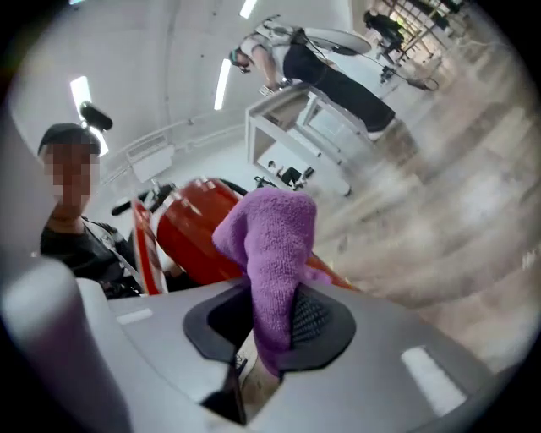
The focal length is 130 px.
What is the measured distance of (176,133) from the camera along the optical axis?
2.44m

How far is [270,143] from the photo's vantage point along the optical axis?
113.0 cm

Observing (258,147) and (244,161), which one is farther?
(244,161)

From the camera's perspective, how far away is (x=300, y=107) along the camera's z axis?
0.84 meters

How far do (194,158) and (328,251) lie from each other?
3.79m

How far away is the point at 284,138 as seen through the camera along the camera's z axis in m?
0.66

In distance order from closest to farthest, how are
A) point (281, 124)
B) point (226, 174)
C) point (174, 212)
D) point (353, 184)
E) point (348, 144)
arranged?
point (174, 212) → point (353, 184) → point (281, 124) → point (348, 144) → point (226, 174)

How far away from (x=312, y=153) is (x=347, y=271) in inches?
23.81

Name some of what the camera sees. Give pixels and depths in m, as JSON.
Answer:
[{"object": "limp purple microfibre cloth", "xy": [271, 246], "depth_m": 0.085}]

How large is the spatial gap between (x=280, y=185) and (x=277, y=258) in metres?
1.09

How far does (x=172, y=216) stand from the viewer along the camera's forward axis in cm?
11.7

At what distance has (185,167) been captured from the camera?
2.75 metres

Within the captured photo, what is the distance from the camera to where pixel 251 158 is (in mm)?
1044

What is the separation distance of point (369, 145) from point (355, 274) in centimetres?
97.1

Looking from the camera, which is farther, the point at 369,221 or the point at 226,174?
the point at 226,174

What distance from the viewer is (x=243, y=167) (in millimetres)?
3491

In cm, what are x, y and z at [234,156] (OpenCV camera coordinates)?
(-117.0, -172.4, 354.8)

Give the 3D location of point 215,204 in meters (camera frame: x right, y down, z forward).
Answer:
(-0.063, -0.011, 0.131)
